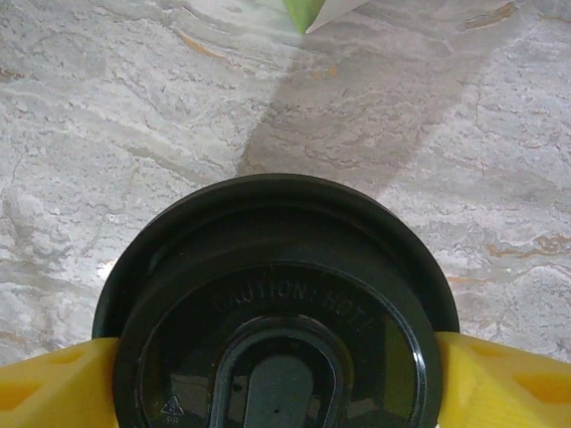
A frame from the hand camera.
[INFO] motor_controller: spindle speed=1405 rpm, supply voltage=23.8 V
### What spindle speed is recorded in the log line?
1405 rpm

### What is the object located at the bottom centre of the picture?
A black plastic cup lid

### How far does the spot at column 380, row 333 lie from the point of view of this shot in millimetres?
81 millimeters

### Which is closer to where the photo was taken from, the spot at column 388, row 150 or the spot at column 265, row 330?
The spot at column 265, row 330

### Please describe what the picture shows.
A black plastic lid is positioned between two yellow gripper fingers above a grey, stone-patterned surface, with part of a green and white object visible at the top edge.

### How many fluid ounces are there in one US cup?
8 fluid ounces

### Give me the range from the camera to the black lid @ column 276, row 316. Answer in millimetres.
78 millimeters

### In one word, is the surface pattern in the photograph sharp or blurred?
Sharp

